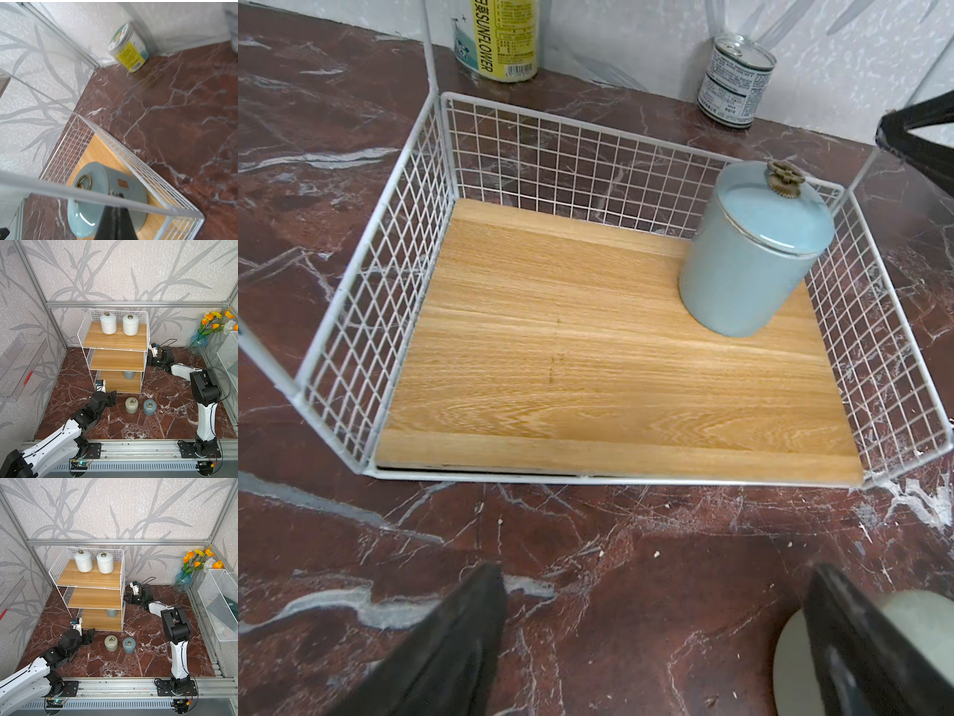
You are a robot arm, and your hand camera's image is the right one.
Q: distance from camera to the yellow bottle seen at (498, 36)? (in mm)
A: I'd estimate 375mm.
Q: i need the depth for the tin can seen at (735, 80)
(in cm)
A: The camera is 44.3cm from the tin can seen at (735, 80).
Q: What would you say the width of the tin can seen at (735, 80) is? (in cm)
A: About 6.8cm across.
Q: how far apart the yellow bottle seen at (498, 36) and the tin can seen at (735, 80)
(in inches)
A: Close to 9.6in.
